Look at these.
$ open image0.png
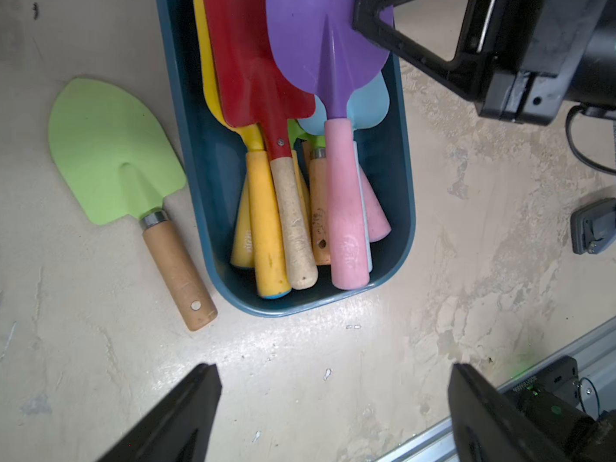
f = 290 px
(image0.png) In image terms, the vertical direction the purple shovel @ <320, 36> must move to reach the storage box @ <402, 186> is down.
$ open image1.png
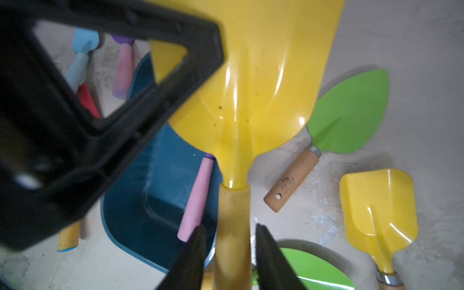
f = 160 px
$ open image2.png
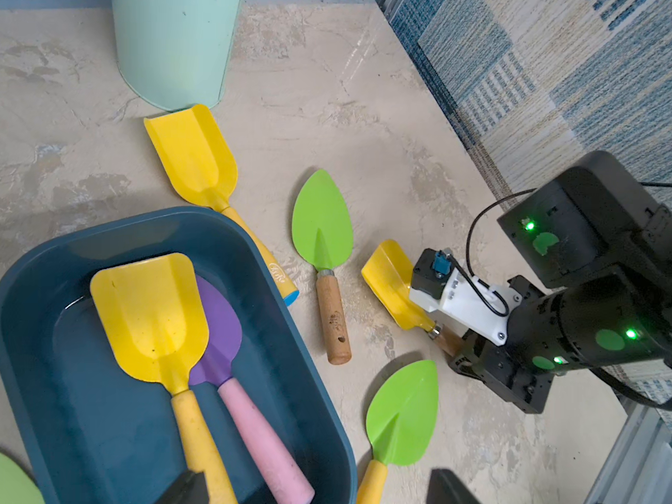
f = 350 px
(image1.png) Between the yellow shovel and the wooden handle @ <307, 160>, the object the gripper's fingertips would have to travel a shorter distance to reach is the wooden handle.
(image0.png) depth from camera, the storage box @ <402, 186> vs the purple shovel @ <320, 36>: farther
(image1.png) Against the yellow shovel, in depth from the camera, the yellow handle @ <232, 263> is closer.
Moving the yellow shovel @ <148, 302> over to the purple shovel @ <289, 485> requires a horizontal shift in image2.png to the right.
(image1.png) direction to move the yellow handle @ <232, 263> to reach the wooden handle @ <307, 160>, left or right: right
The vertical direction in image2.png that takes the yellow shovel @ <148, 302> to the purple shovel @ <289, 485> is down.
